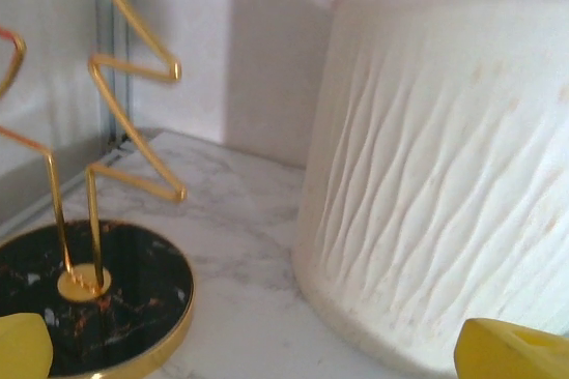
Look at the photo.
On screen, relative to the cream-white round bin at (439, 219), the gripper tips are lower.
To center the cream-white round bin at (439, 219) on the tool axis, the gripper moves 9.6 centimetres to the right and 3.4 centimetres down.
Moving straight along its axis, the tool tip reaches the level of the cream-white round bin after 11.4 centimetres.
